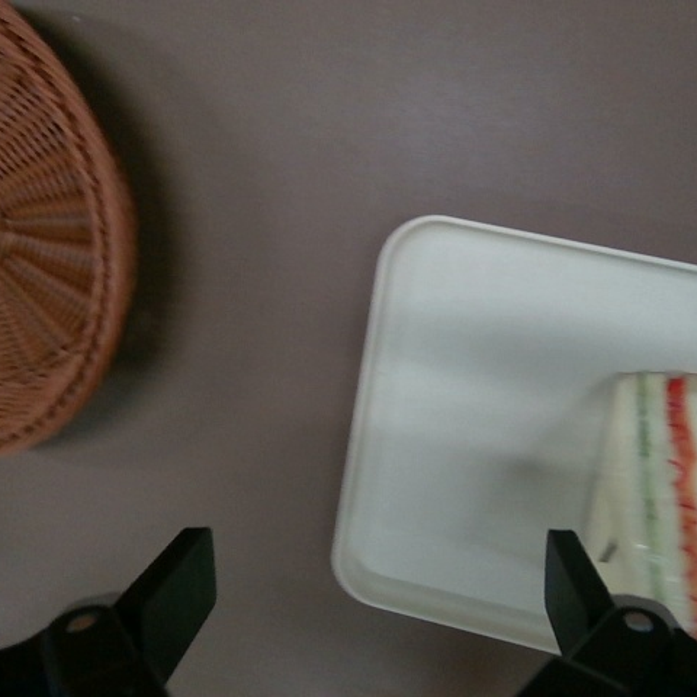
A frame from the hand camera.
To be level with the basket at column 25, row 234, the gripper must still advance 215 mm.
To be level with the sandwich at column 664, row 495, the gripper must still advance 123 mm.
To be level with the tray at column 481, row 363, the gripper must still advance 188 mm.
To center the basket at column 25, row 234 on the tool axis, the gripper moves 243 mm left and 96 mm up.
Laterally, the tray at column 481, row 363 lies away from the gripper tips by 47 mm right.
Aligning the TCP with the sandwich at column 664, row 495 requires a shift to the right.
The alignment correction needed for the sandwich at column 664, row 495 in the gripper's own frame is 137 mm right and 41 mm down.
